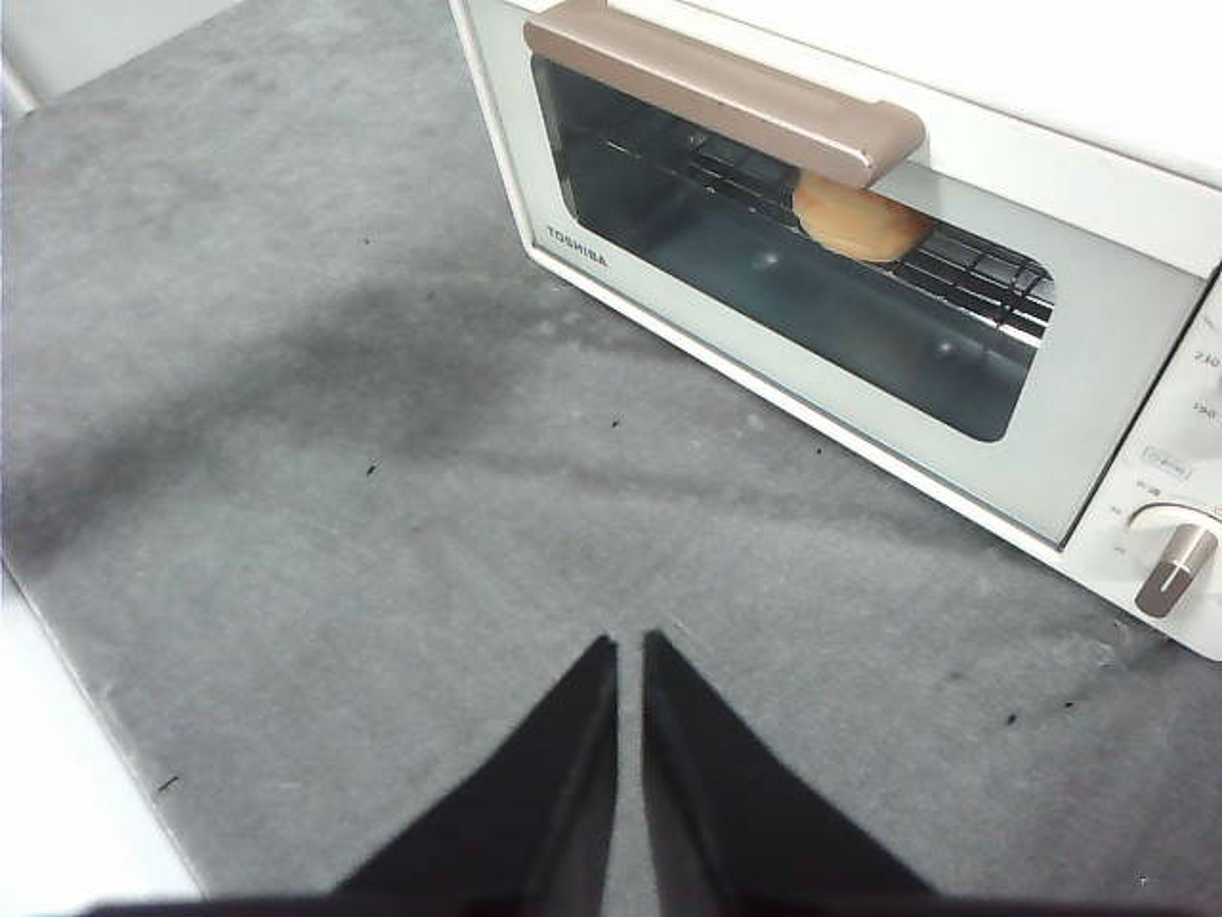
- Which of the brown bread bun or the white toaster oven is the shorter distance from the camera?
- the brown bread bun
